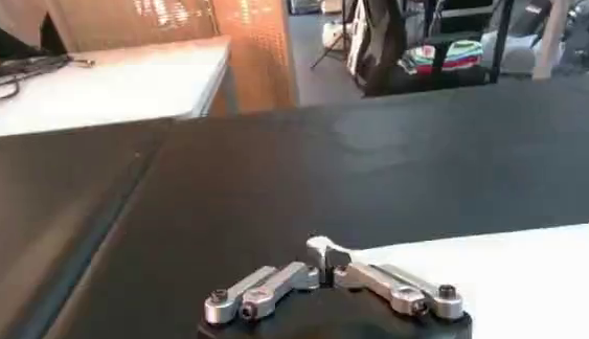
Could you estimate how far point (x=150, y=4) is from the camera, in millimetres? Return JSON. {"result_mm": 1149}
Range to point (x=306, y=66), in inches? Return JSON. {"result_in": 138.6}
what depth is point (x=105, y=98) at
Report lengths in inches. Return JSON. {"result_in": 25.2}
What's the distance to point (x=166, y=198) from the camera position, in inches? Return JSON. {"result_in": 13.2}
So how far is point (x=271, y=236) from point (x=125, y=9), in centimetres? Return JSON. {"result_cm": 118.0}
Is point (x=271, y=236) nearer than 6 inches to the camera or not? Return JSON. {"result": false}
